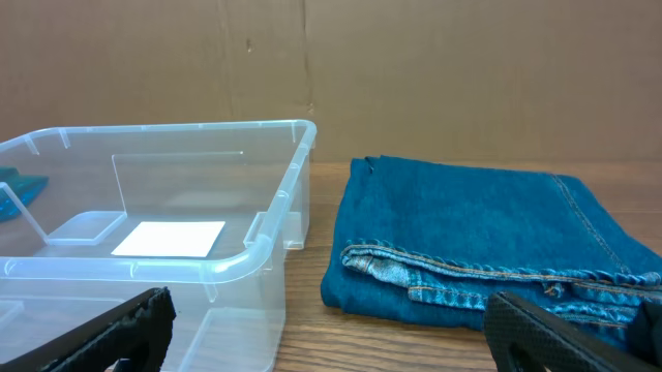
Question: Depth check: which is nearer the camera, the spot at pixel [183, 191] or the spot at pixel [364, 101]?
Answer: spot at pixel [183, 191]

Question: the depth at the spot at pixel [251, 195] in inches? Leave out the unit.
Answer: 18.5

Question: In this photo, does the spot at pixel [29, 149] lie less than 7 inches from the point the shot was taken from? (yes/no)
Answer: no

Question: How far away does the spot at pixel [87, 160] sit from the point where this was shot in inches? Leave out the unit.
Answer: 18.5

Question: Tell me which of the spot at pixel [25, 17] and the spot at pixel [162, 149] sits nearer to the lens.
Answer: spot at pixel [162, 149]

